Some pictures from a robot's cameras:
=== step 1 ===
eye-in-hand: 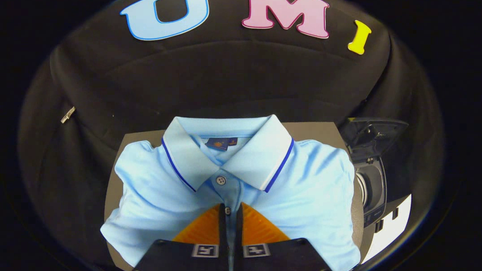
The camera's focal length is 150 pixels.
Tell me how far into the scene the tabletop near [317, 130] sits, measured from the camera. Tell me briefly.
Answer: The camera is 21.3 cm from the tabletop near [317, 130].
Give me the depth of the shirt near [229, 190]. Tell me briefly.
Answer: Its depth is about 14.2 cm.
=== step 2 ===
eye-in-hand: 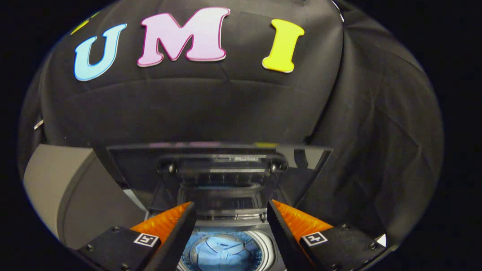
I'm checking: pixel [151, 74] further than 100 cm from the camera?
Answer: no
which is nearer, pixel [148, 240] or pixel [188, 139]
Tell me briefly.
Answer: It's pixel [148, 240].
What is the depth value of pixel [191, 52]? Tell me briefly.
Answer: 44.5 cm or so.
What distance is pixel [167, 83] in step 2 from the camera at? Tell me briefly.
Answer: It's about 49.9 cm away.
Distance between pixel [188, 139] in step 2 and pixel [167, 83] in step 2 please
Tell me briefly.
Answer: The distance is about 31.8 cm.
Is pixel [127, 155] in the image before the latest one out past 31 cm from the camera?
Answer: no
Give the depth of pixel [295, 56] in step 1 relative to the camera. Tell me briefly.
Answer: Depth: 50.6 cm.
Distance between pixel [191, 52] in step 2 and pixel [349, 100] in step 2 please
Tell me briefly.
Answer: Roughly 73.0 cm in a straight line.
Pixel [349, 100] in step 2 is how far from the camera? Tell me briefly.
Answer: The camera is 54.5 cm from pixel [349, 100] in step 2.
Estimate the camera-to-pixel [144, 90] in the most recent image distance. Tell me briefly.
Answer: About 48.5 cm from the camera.
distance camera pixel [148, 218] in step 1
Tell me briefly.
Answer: It's 11.3 cm away.
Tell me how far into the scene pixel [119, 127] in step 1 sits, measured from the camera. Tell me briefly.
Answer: Depth: 70.3 cm.
